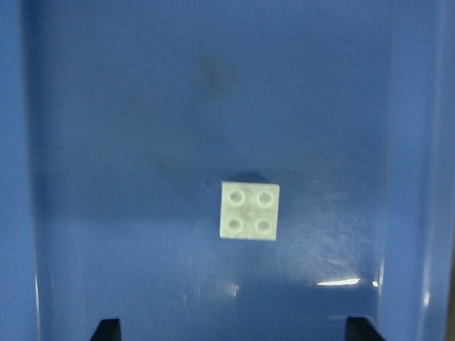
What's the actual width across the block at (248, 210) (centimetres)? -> About 3.1 centimetres across.
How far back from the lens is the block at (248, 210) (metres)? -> Somewhere near 0.205 metres.
